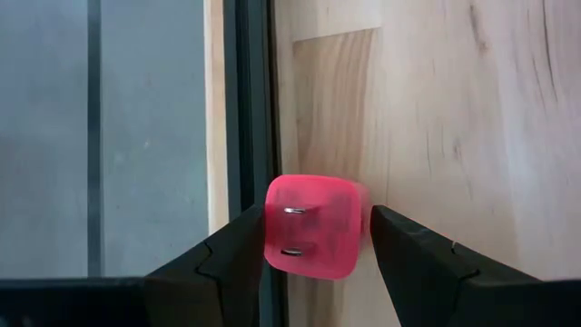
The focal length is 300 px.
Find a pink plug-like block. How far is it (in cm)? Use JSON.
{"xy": [313, 228], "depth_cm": 9.2}
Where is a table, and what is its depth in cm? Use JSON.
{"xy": [454, 119], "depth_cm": 11.5}
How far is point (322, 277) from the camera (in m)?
0.09
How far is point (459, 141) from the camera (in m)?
0.11
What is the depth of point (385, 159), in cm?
12.1
